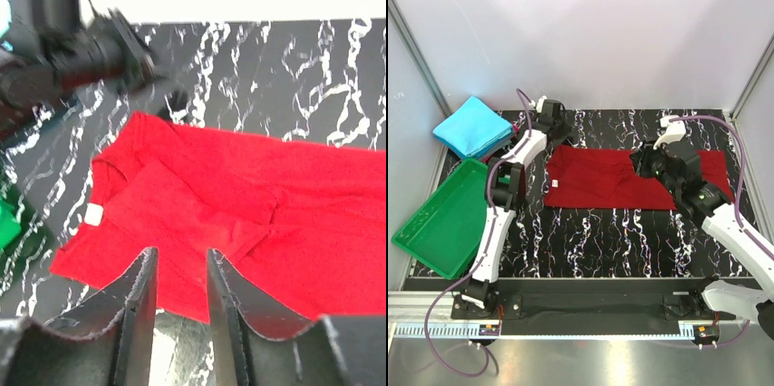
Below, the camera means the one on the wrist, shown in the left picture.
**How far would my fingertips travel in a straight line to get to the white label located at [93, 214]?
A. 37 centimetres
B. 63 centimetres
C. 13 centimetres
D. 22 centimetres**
A. 37 centimetres

